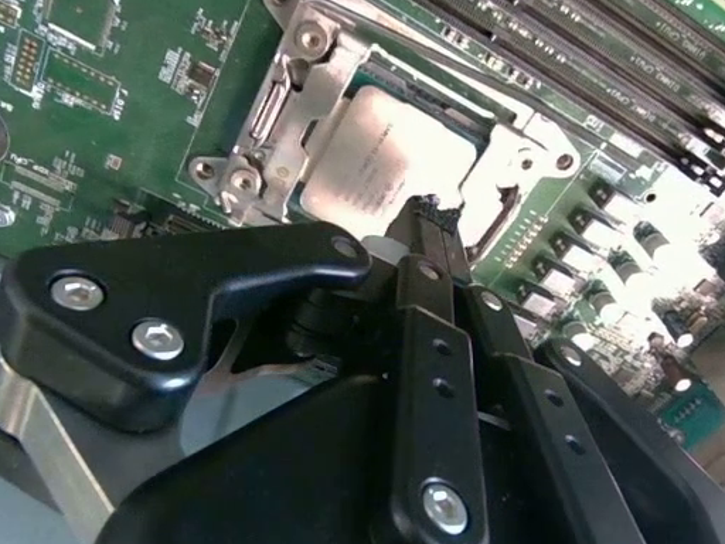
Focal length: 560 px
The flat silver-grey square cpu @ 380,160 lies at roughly six inches from the camera.
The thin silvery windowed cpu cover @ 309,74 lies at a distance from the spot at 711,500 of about five inches.
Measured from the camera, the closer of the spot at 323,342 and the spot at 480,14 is the spot at 323,342.
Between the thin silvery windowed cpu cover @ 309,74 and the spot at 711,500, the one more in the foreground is the spot at 711,500.
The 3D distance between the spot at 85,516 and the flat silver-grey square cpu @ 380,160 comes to five inches.
